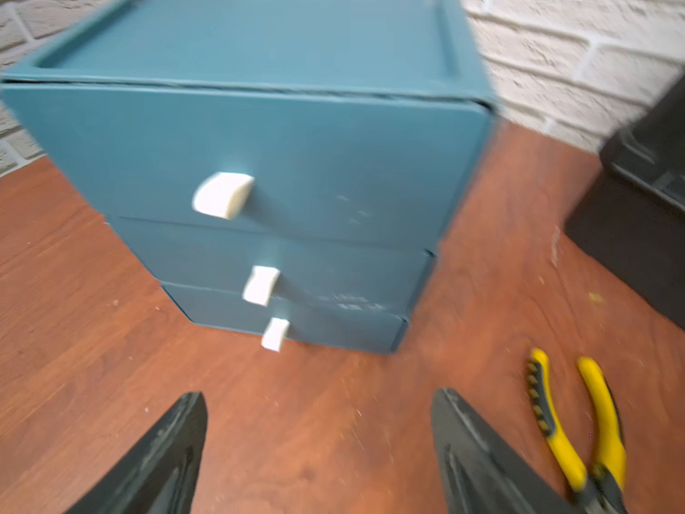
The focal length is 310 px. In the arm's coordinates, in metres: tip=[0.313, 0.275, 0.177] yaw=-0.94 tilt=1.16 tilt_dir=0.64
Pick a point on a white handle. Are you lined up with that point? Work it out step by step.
White handle: pixel (222, 196)
Spot straight below the gripper: (329, 468)
Error right in the image ≈ -0.039 m
Error up in the image ≈ 0.065 m
Image right, in the arm's axes = (cos(yaw), sin(yaw)) = (cos(-0.94), sin(-0.94)) = (0.590, -0.808)
Image up, in the arm's axes = (-sin(yaw), cos(yaw)) = (0.808, 0.590)
Move = error right × image right + error up × image up = -0.039 × (0.590, -0.808) + 0.065 × (0.808, 0.590) = (0.030, 0.070) m
Goal = tip + move = (0.313, 0.275) + (0.030, 0.070) = (0.343, 0.345) m
Distance to move = √(0.030² + 0.070²) = 0.076 m
Lined up (within 0.02 m)? 0.076 ≥ 0.02, so no
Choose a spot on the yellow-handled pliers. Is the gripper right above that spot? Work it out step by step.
Yellow-handled pliers: pixel (604, 412)
Spot straight below the gripper: (329, 468)
Error right in the image ≈ 0.205 m
Error up in the image ≈ 0.033 m
Image right, in the arm's axes = (cos(yaw), sin(yaw)) = (cos(-0.94), sin(-0.94)) = (0.590, -0.808)
Image up, in the arm's axes = (-sin(yaw), cos(yaw)) = (0.808, 0.590)
Move = error right × image right + error up × image up = 0.205 × (0.590, -0.808) + 0.033 × (0.808, 0.590) = (0.148, -0.146) m
Goal = tip + move = (0.313, 0.275) + (0.148, -0.146) = (0.461, 0.129) m
Distance to move = √(0.148² + (-0.146)²) = 0.208 m
Lined up (within 0.02 m)? 0.208 ≥ 0.02, so no
